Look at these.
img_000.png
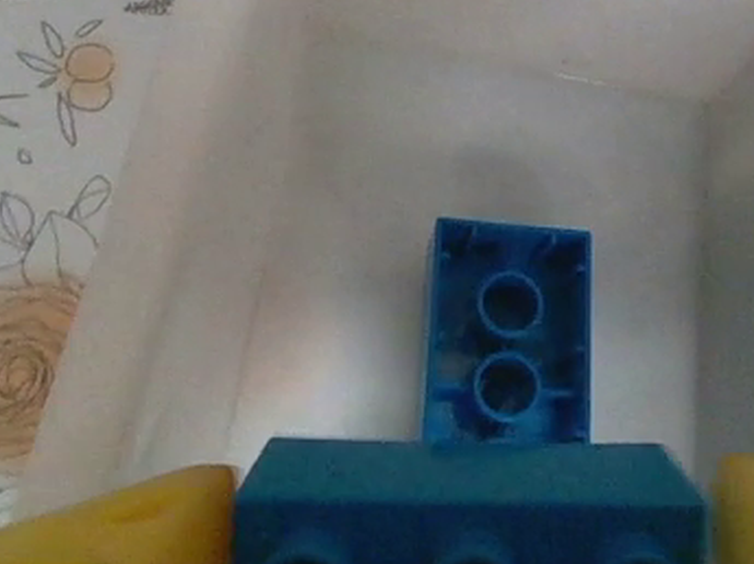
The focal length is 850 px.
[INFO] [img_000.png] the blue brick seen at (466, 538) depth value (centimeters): 8
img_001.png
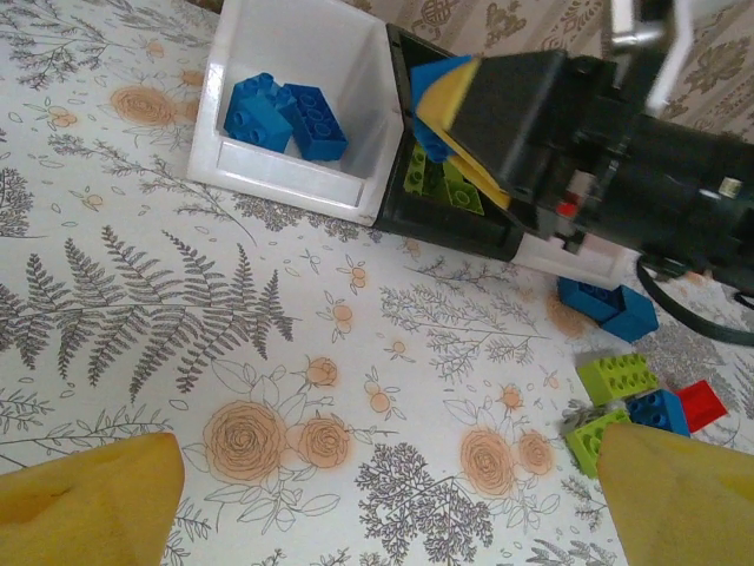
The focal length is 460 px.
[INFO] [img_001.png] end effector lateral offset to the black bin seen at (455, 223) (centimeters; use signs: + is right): +5
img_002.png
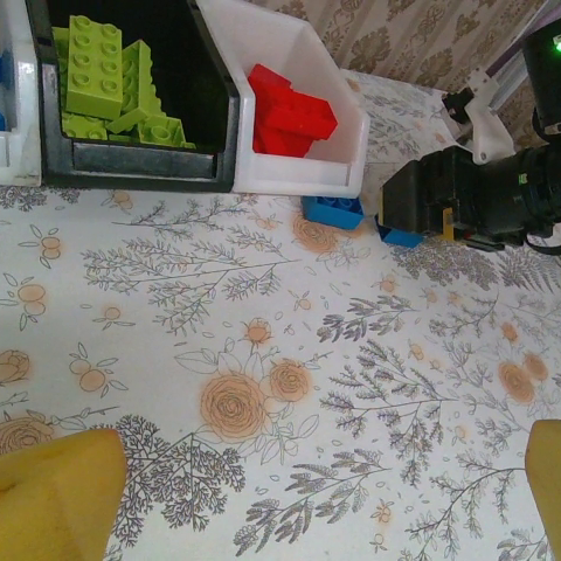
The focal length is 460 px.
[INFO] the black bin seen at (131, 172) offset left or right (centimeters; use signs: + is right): -12
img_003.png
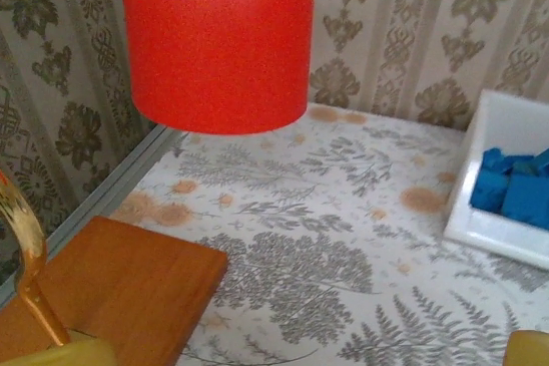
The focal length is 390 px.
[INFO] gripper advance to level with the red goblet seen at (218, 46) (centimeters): 9
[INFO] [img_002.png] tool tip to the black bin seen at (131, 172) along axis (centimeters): 22
